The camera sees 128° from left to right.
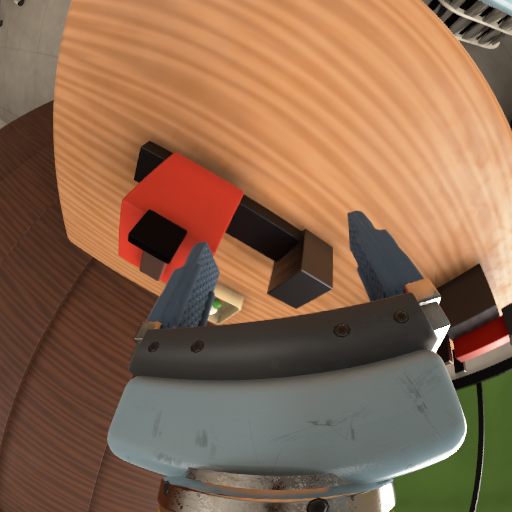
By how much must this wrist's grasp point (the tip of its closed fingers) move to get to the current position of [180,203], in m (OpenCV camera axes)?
(-0.081, -0.038, 0.035)

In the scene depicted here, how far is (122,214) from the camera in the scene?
0.556ft

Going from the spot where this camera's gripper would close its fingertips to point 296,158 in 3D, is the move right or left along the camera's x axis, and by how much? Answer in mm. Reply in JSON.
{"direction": "right", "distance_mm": 26}

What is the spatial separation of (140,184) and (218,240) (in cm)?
8.6

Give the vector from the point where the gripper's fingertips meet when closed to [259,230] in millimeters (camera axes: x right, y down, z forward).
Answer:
(-11, -24, 127)

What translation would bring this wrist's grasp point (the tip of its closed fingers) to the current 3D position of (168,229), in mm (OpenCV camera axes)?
(-79, -11, 4)

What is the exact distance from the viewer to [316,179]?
0.233 meters

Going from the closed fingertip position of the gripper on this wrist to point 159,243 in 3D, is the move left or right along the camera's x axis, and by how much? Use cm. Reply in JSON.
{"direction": "left", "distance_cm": 8.2}

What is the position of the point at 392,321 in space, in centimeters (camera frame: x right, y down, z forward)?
(3.7, 1.8, 5.3)

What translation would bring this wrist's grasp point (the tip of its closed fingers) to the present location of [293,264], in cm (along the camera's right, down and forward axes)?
(2.8, 1.8, 11.0)

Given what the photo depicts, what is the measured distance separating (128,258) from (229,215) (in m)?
0.119

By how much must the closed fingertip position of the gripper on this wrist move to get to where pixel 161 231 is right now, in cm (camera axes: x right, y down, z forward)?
(-8.3, -1.0, 0.0)

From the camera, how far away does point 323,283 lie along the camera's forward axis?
249 mm

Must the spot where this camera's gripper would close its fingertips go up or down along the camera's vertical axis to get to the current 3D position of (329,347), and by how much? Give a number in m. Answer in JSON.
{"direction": "down", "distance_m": 0.031}

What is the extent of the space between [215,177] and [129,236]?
0.400 feet

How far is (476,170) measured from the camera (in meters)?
0.158

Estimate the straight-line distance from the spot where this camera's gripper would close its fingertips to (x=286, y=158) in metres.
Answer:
0.119

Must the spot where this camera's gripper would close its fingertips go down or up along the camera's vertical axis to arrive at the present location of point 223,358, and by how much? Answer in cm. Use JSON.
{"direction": "down", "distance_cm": 3.7}

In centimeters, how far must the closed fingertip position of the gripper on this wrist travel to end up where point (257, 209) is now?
12.2

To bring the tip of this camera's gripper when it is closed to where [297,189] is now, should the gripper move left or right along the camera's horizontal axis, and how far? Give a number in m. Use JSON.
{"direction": "right", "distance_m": 0.031}
